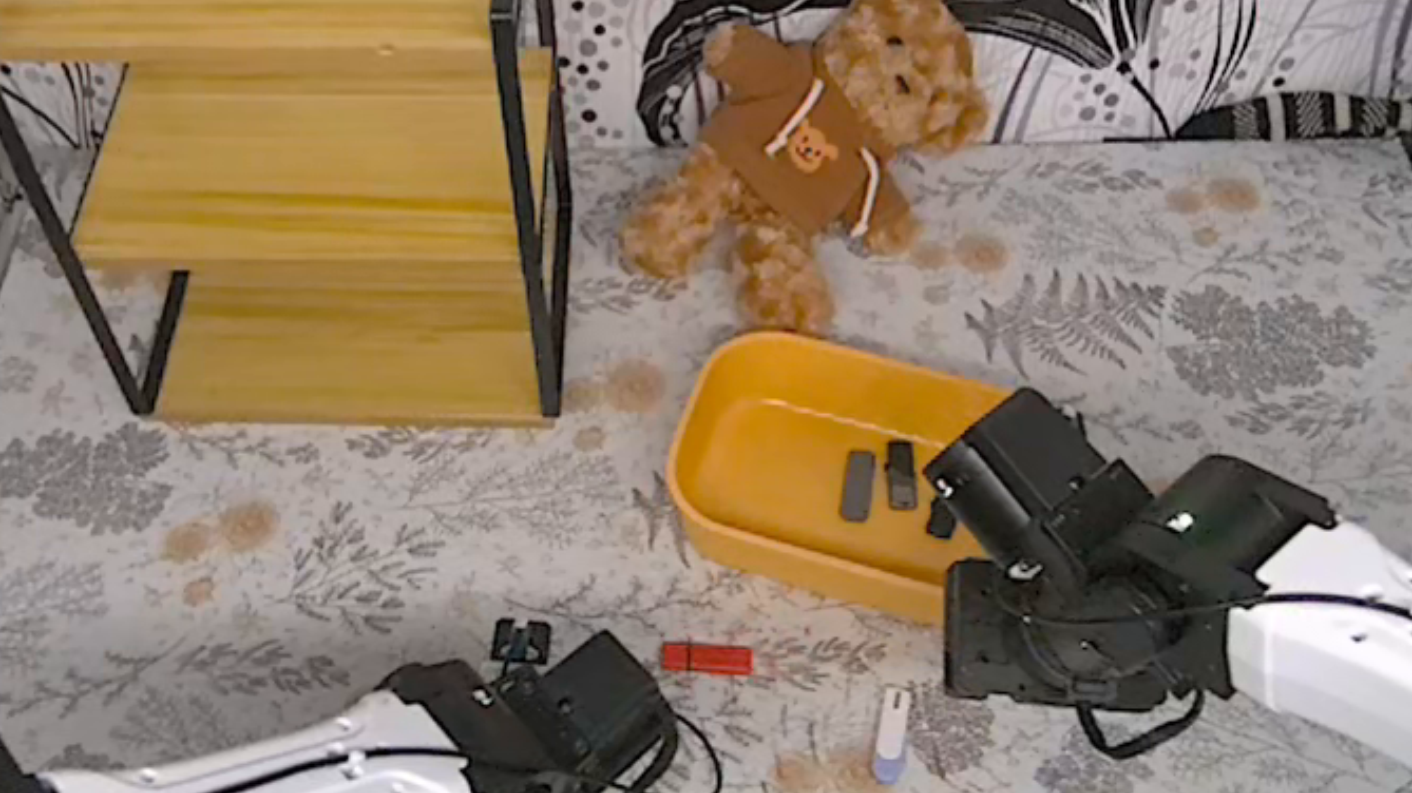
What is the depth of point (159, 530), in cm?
102.8
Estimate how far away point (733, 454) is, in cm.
105.9
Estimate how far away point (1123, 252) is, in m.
1.169
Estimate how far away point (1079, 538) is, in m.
0.641
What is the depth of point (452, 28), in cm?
82.0
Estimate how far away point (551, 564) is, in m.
1.007
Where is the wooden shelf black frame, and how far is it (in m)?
(281, 104), 1.039 m
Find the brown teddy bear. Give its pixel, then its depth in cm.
(815, 144), 112.2 cm
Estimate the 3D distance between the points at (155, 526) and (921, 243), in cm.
59.2
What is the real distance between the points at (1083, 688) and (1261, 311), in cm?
53.0
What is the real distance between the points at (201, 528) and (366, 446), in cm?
12.0
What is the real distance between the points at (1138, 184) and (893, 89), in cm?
24.8
